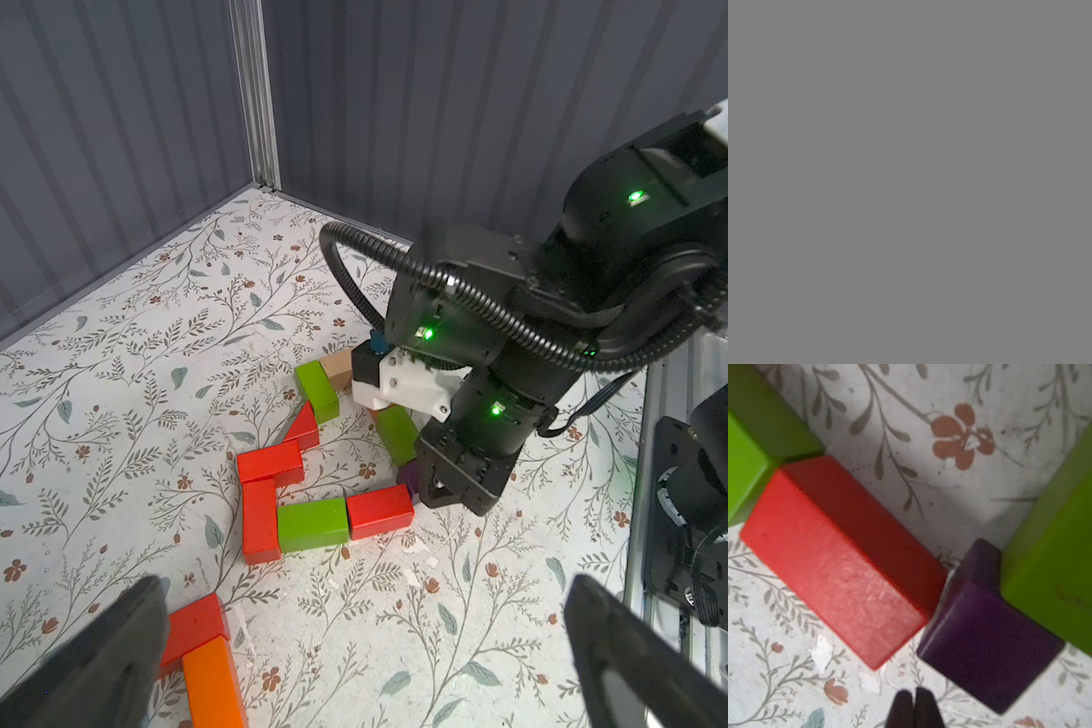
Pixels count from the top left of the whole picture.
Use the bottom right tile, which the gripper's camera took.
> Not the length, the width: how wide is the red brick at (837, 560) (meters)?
About 0.037 meters across.
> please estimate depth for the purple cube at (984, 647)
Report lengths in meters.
Estimated at 0.088 meters.
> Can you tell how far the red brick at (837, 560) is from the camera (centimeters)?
About 9.3 centimeters.
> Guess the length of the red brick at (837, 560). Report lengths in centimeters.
Looks like 5.7 centimeters.
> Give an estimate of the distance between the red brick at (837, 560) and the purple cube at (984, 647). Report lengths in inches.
roughly 1.8 inches
